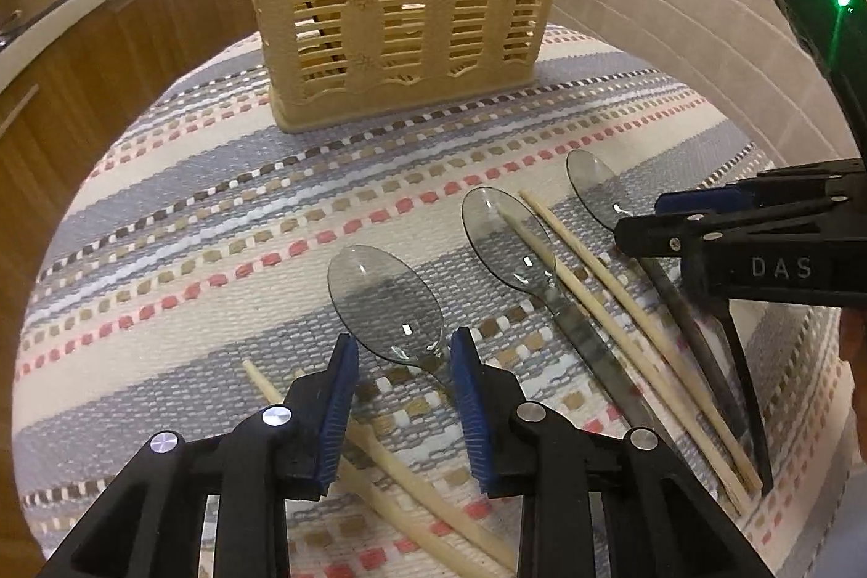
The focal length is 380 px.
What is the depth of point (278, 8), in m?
0.15
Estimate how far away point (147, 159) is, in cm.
19.8
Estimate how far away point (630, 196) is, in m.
0.19
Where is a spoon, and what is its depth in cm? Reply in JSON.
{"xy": [382, 302], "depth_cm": 15.0}
